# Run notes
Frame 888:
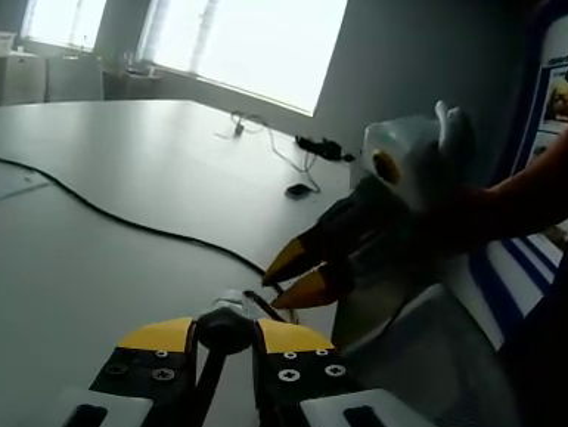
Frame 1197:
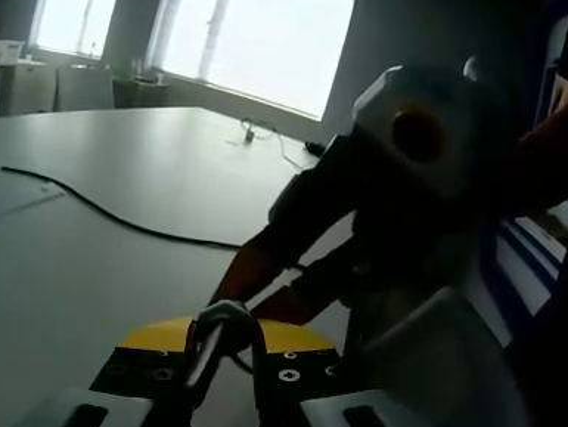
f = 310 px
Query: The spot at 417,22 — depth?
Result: 188.9cm
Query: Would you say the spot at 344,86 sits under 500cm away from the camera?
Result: yes
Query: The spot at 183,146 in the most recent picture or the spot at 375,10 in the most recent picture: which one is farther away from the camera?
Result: the spot at 375,10 in the most recent picture
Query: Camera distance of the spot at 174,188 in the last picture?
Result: 72.2cm
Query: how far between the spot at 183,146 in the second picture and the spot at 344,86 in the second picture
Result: 157.4cm
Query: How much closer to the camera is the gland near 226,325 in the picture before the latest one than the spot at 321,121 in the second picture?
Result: 222.9cm
